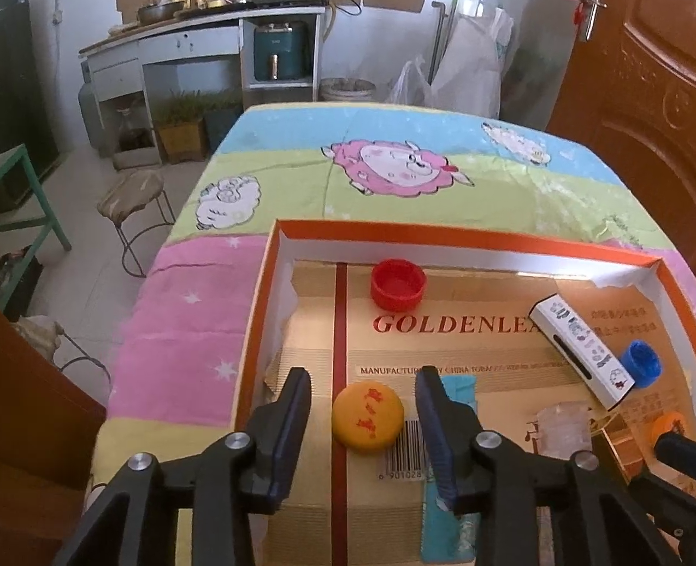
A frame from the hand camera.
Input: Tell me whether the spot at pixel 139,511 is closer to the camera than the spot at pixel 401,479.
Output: yep
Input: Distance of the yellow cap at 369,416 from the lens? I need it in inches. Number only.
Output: 4.9
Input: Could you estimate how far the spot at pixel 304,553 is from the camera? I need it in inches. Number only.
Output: 4.0
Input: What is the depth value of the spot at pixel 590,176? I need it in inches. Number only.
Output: 13.6
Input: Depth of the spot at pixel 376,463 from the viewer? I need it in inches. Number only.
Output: 4.9
